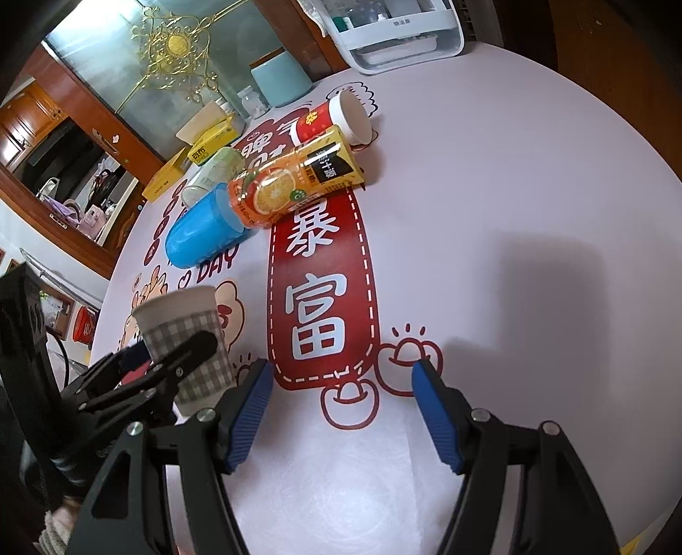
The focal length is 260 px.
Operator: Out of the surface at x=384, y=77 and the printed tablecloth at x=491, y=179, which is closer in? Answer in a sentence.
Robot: Of the surface at x=384, y=77 and the printed tablecloth at x=491, y=179, the one in front from the camera's view is the printed tablecloth at x=491, y=179.
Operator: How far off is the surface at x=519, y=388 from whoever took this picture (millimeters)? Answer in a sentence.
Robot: The surface at x=519, y=388 sits 114 mm from the camera.
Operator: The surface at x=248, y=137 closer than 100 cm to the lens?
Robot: Yes
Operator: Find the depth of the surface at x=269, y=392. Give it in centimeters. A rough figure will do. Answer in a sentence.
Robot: The distance between the lens and the surface at x=269, y=392 is 11 cm.
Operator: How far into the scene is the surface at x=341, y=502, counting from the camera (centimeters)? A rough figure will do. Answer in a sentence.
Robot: The surface at x=341, y=502 sits 12 cm from the camera.
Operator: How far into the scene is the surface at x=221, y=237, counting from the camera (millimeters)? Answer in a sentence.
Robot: In camera coordinates, the surface at x=221, y=237 has a depth of 255 mm.
